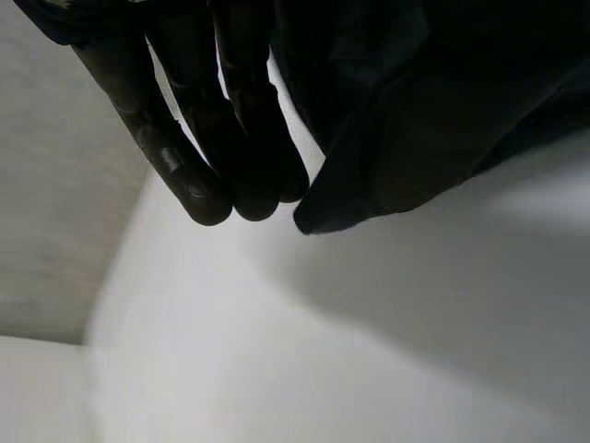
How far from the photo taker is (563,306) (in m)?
0.12

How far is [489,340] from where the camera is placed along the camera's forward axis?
0.425ft

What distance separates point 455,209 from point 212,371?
0.653 feet

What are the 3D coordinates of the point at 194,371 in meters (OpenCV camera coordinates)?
(-0.078, 0.113, 0.278)

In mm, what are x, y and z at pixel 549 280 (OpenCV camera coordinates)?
(86, 19, 122)

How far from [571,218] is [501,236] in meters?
0.02

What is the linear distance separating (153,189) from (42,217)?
152 millimetres

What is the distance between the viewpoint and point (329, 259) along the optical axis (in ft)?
0.66

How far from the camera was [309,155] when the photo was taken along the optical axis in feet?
0.85

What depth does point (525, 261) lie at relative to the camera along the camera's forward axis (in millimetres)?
129

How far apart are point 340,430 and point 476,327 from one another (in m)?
0.08

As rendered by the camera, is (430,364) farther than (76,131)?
No

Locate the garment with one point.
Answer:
[442,110]

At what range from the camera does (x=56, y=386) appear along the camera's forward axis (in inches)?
16.80

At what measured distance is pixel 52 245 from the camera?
50.6 cm

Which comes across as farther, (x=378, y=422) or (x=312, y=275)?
(x=312, y=275)

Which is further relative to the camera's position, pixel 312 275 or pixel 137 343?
pixel 137 343

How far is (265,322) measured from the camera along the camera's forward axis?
0.751ft
